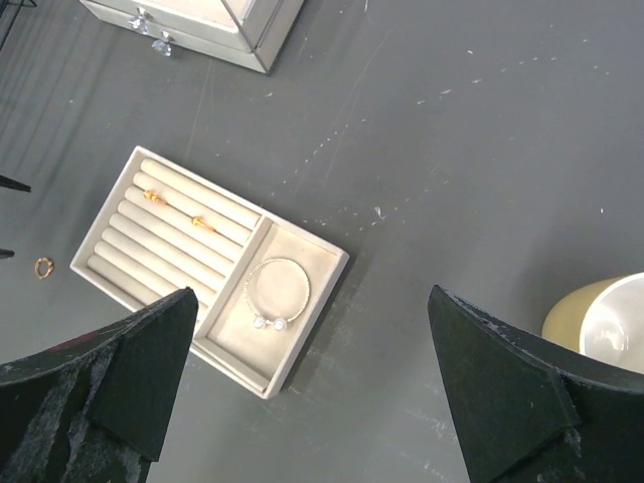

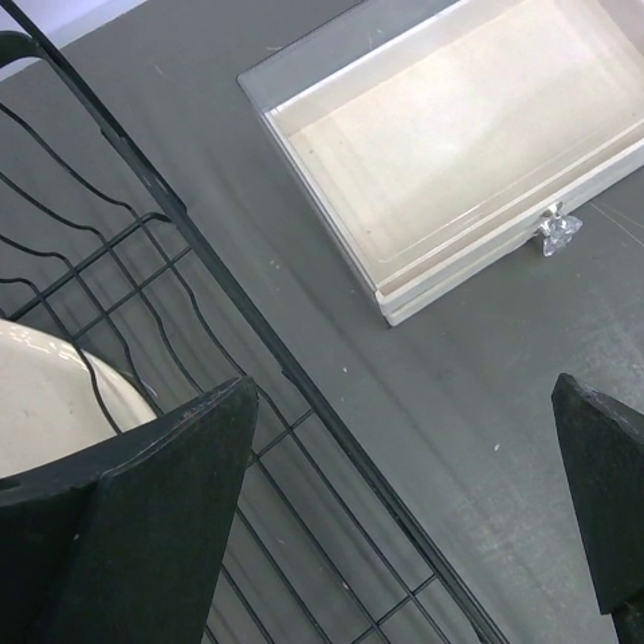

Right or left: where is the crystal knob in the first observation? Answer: left
